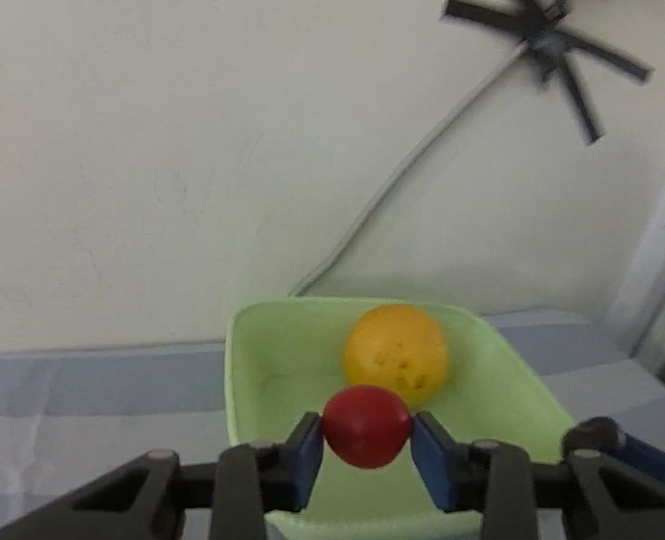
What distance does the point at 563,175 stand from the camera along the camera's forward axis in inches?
14.07

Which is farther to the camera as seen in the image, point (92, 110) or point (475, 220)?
point (475, 220)

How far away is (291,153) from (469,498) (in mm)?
229

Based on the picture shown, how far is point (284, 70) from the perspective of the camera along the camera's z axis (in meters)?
0.25

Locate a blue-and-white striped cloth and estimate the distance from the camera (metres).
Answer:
(24, 418), 0.221 metres

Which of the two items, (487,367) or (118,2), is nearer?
(118,2)

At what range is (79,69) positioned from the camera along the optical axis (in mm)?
204

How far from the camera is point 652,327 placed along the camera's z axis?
1.530 ft

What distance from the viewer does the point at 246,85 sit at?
0.801 ft

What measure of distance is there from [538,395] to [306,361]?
148mm

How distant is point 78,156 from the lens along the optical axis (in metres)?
0.23

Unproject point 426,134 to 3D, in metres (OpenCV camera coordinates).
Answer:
(0.062, -0.093, 0.298)

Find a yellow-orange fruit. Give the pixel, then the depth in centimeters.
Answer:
[396, 361], 25.0 centimeters

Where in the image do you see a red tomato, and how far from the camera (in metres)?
(365, 424), 0.131 metres

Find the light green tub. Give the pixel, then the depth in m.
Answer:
[264,349], 0.282 m

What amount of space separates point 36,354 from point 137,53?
8.33 inches

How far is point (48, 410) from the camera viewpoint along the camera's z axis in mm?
232

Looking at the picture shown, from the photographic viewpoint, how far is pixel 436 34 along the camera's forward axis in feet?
0.85

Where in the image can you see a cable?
(412, 153)

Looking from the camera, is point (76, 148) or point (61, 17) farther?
point (76, 148)

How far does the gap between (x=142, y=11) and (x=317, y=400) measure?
25.3cm

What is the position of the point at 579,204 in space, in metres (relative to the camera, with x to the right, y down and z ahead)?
(0.228, -0.066, 0.382)
